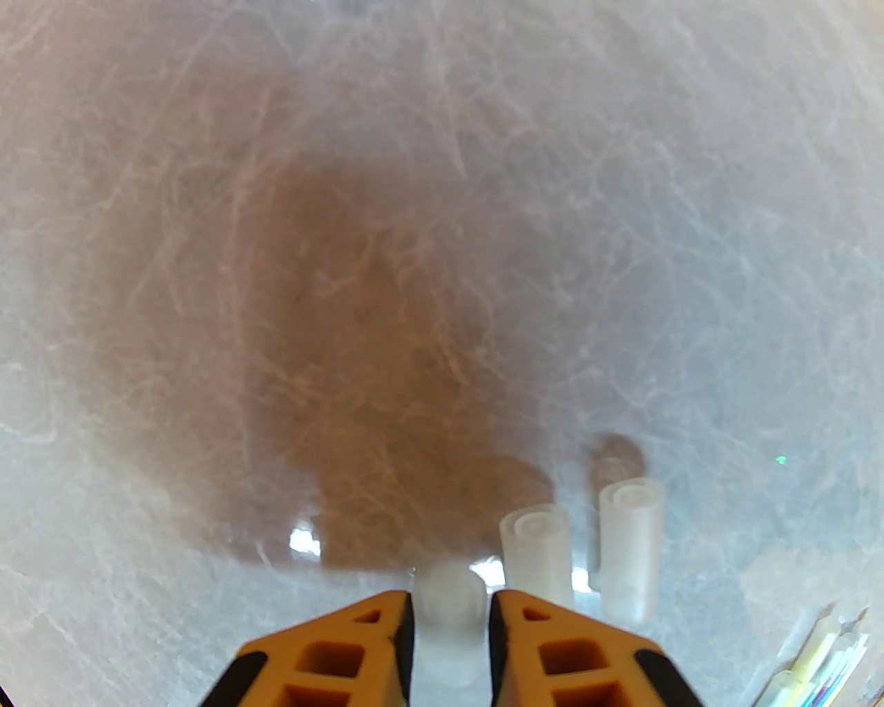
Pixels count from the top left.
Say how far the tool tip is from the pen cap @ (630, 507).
2.0 in
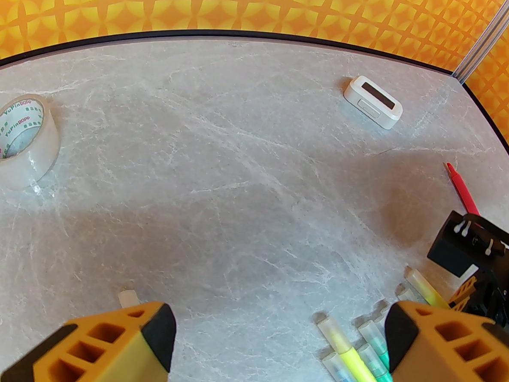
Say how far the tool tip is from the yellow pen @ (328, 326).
6.4 in
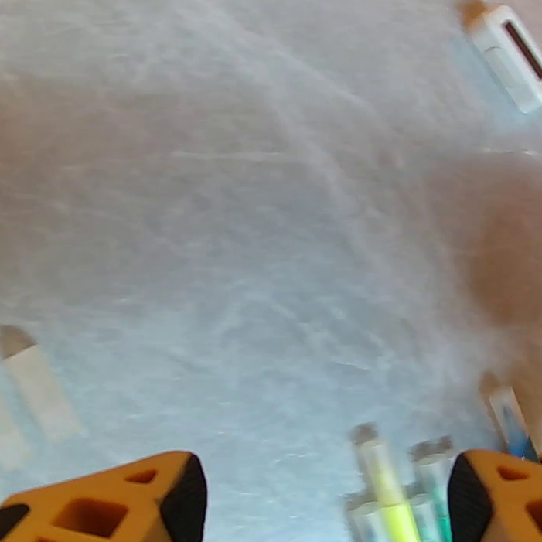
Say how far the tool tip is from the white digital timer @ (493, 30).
14.3 in
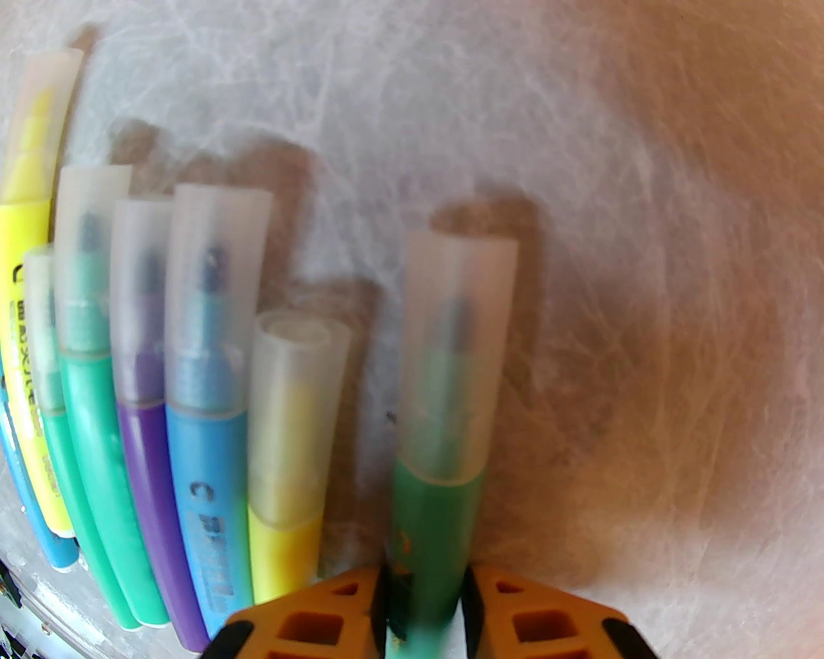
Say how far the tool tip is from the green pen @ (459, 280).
2.7 in
